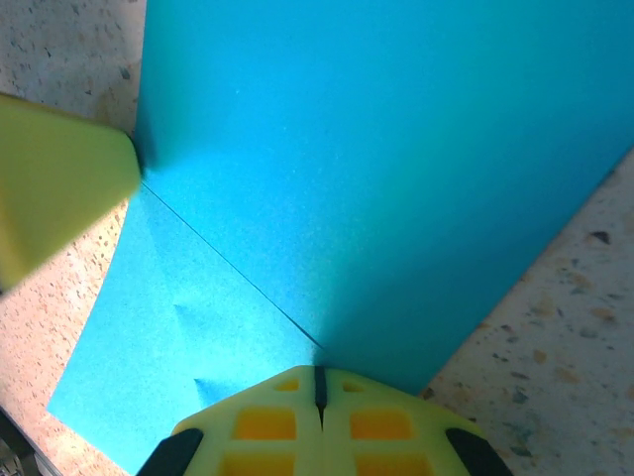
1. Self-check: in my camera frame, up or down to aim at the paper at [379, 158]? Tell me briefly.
Up, in the camera frame.
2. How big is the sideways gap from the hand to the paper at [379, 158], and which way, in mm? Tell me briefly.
I'd say 9 mm to the right.
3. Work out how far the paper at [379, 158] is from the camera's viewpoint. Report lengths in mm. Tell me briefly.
Somewhere near 68 mm.
